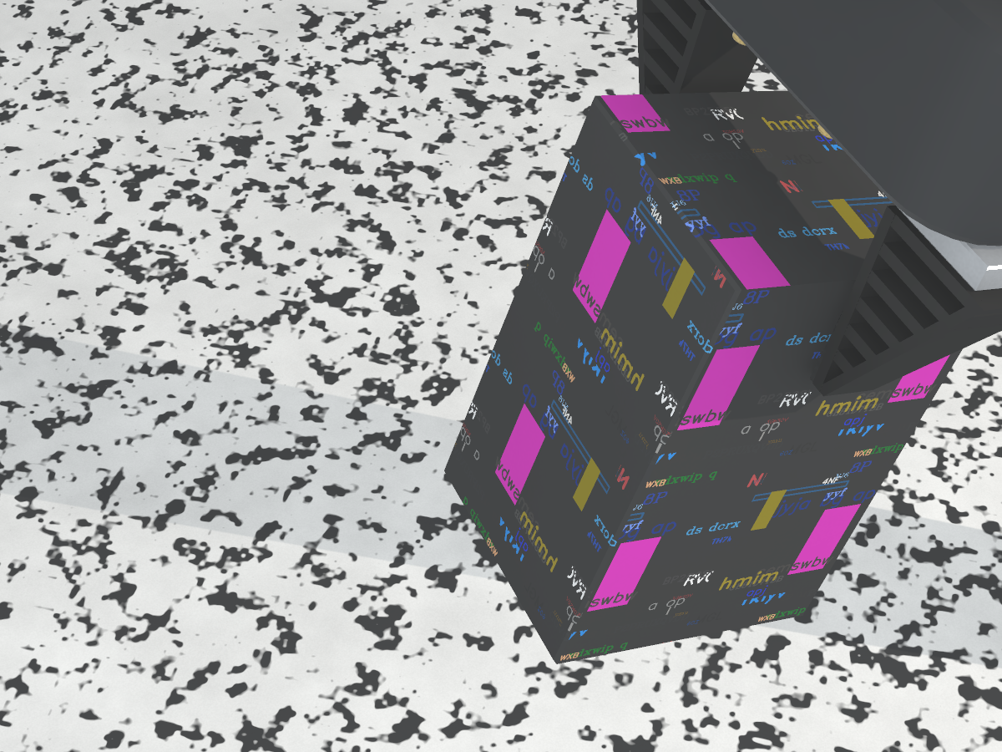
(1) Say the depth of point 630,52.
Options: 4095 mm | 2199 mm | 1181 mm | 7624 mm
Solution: 1181 mm
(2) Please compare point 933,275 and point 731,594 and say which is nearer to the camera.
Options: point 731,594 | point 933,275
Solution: point 933,275
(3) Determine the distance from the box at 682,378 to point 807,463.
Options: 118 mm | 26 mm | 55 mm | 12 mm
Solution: 55 mm
